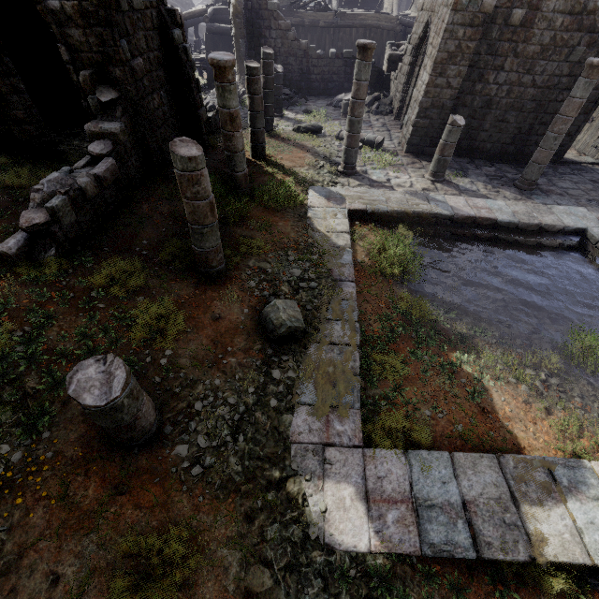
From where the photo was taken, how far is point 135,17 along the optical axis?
24.3 ft

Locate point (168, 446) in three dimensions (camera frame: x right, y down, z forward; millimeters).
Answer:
(-1834, 2071, 4207)

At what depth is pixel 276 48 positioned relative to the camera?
61.6ft

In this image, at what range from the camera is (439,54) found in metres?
10.9

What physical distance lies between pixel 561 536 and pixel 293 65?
24.2 metres

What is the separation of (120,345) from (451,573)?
18.5ft

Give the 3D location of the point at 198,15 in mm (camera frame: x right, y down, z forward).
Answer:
(-6997, -19754, 20828)

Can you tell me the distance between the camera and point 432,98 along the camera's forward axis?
1194 centimetres

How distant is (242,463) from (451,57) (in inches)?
570

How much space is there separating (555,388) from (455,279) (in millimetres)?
3364

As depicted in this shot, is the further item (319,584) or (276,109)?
(276,109)

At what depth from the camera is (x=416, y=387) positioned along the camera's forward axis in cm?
566

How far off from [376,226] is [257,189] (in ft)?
12.7

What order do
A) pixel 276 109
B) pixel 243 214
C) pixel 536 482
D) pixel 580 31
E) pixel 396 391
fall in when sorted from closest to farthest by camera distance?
pixel 536 482 < pixel 396 391 < pixel 243 214 < pixel 580 31 < pixel 276 109

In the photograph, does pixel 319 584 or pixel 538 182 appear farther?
pixel 538 182

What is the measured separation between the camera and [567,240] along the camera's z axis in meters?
9.67

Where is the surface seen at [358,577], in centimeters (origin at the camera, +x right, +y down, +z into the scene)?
(72, 337, 364)

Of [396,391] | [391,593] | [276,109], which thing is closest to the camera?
[391,593]

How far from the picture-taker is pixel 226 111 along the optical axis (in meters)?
7.24

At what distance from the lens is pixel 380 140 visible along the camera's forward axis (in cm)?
1347

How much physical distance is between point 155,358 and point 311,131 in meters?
13.8

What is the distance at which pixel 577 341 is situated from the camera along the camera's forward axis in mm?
6875
